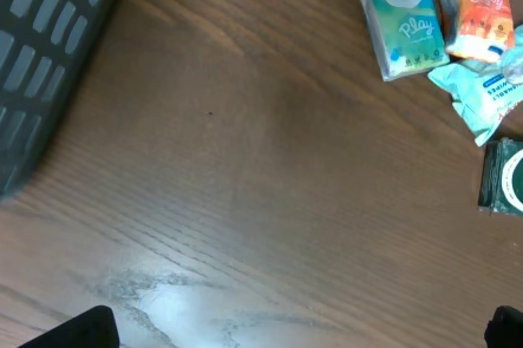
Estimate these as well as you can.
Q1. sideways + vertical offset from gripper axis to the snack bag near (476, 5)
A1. right: 134 millimeters, then up: 74 millimeters

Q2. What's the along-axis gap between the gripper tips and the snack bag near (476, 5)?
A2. roughly 252 millimeters

